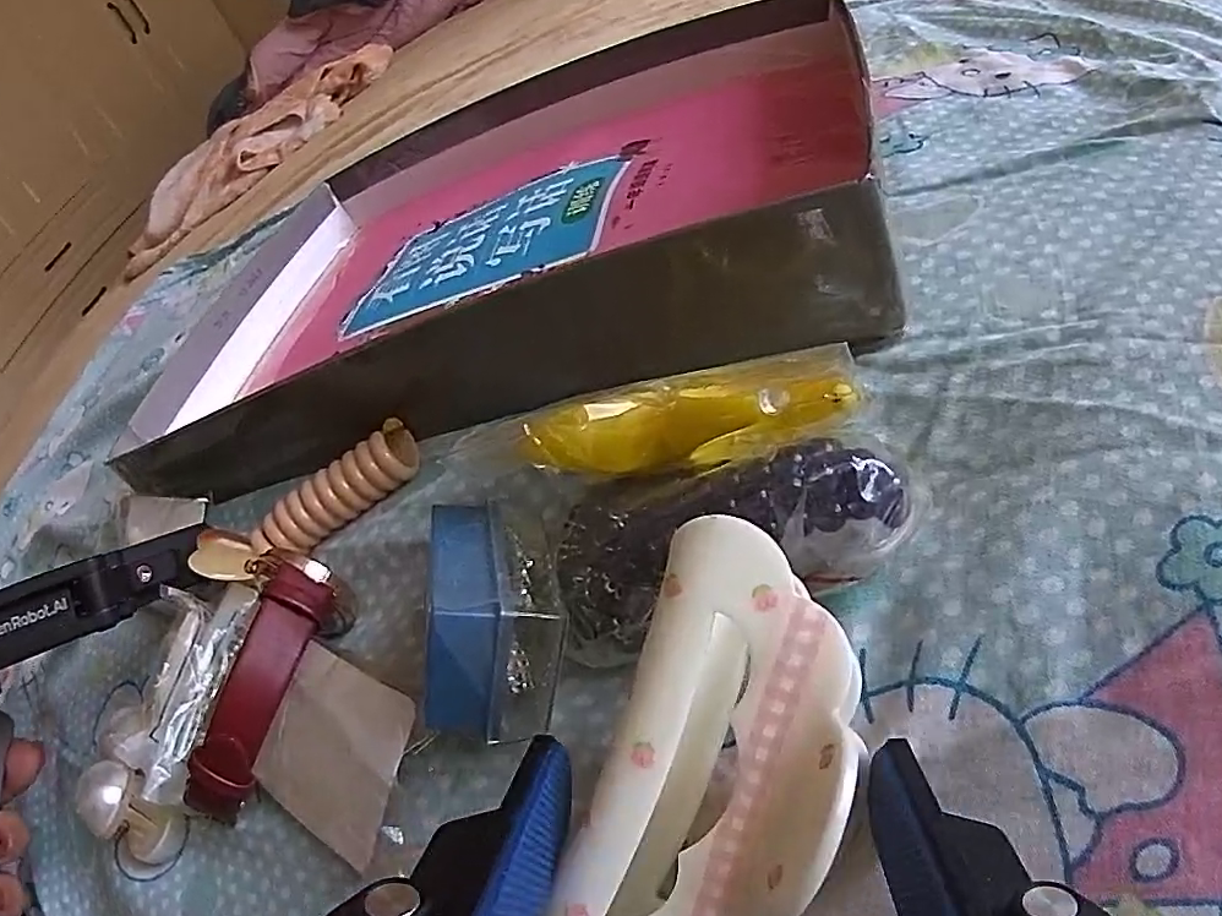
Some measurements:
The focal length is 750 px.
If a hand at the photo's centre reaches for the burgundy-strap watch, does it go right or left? left
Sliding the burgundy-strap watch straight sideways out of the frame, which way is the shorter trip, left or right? left
